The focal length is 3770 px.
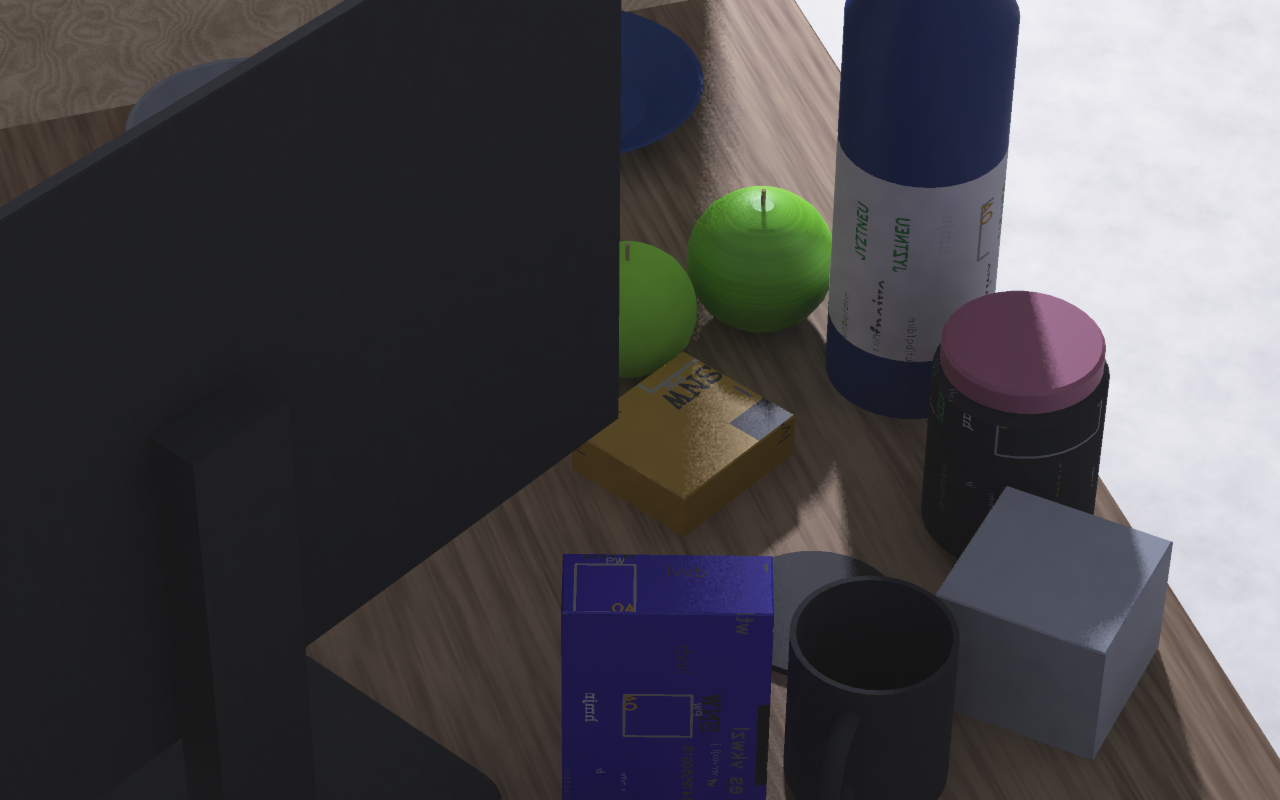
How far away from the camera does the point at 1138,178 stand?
141.70 inches

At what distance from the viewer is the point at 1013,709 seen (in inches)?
71.62

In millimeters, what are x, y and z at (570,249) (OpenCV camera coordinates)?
(-32, -70, 1749)

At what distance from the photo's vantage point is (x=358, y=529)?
67.65 inches

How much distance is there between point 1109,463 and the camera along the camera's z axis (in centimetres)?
329.0

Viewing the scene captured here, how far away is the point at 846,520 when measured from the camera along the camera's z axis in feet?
6.38

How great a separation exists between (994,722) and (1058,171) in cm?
182.9

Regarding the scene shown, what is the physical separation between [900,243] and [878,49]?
0.381 feet

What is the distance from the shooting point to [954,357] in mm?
1854

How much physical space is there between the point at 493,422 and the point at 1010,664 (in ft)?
0.90

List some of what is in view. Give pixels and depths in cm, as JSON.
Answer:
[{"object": "jar", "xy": [1012, 410], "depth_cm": 184.2}]

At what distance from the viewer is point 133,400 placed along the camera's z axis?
154.7 cm

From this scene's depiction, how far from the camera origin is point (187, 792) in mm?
1705

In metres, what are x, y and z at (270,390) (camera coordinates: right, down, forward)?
(-0.156, -0.004, 1.588)

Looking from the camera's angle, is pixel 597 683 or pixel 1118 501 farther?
pixel 1118 501

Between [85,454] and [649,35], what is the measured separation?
77.2cm

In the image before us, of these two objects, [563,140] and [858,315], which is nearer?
[563,140]
